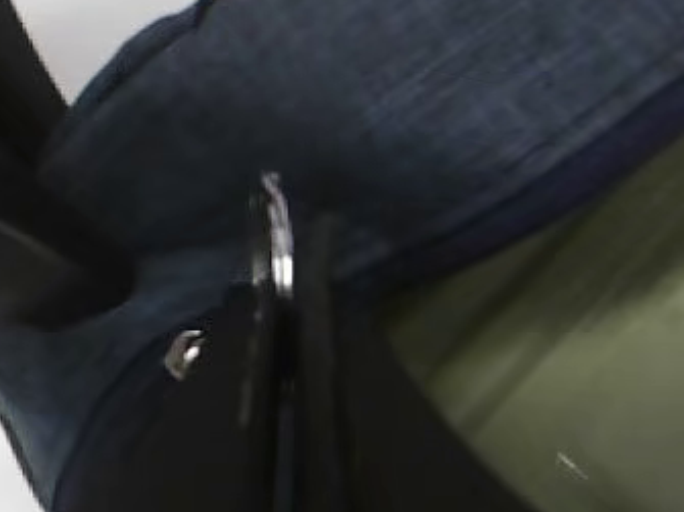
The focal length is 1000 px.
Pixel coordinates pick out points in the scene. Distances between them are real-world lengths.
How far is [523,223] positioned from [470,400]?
2.55 inches

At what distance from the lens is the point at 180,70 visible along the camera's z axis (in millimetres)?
153

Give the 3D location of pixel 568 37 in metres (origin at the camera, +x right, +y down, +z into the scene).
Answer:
(0.034, -0.032, 0.148)

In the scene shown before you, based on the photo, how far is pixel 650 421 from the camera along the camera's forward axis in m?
0.206

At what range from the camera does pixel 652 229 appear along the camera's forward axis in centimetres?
22.8

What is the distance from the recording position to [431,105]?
0.479 feet

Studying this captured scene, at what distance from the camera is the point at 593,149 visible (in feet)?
0.483

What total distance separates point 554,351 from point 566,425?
0.015 metres

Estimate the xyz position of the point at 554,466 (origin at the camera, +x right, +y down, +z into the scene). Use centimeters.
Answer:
(4.1, 4.0, 20.2)

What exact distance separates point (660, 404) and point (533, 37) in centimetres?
9.3

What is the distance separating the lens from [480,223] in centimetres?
15.0

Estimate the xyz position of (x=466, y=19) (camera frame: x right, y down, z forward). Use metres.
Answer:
(0.019, -0.036, 0.148)

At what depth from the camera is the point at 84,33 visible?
0.395 metres

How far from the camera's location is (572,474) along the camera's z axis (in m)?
0.201

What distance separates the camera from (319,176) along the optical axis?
0.499 feet

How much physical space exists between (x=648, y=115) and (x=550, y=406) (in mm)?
78
